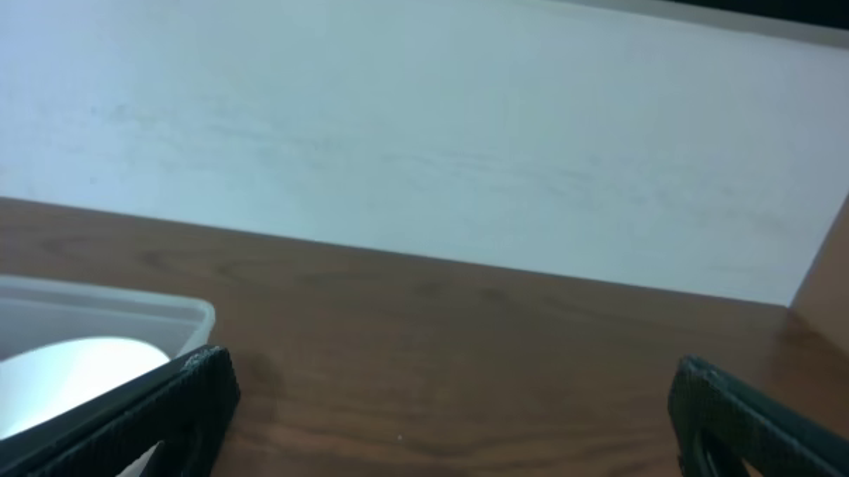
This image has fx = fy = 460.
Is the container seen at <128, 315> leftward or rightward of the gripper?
left
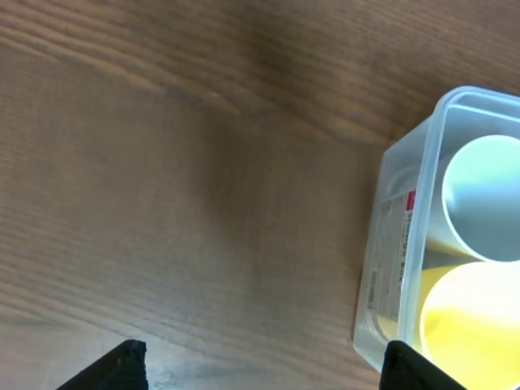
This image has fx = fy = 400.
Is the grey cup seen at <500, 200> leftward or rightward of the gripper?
right
